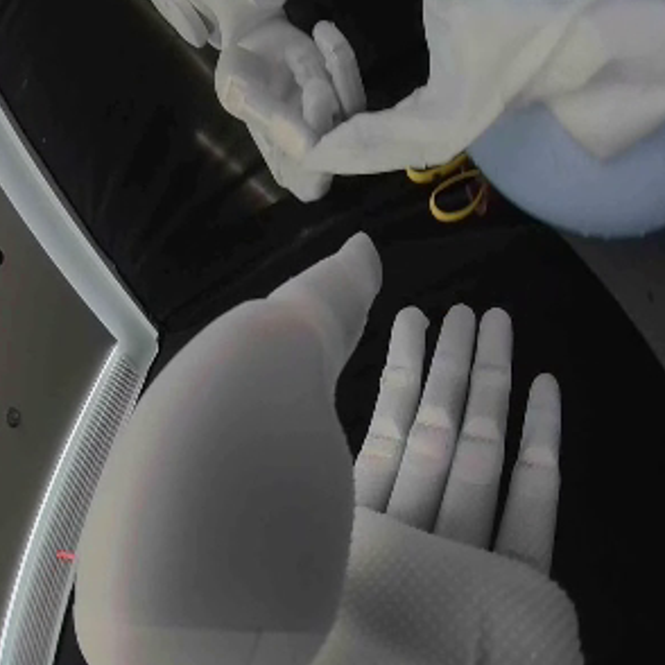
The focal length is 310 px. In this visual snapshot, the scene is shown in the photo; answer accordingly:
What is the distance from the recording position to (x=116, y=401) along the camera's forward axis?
4.294 feet

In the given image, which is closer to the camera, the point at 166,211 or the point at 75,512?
the point at 75,512

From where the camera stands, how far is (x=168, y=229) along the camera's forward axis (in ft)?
4.389

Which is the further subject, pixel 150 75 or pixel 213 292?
pixel 213 292

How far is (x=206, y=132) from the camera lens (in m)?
1.044

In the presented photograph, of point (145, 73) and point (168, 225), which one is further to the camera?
point (168, 225)

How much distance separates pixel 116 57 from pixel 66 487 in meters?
1.401

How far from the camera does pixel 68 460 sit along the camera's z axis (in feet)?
3.174

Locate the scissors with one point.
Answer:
(446, 186)

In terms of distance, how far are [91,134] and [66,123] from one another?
0.480 ft

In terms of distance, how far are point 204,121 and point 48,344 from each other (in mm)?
1059

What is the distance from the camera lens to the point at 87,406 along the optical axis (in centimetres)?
115.0

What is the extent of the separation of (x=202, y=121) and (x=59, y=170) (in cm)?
84.9

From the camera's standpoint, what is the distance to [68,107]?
35.47 inches

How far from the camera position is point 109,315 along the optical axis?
1436mm

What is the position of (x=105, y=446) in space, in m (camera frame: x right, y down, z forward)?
(-1.063, 0.413, 1.148)

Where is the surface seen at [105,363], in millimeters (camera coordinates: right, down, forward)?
(-1202, 110, 1348)

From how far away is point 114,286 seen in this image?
149.8 centimetres
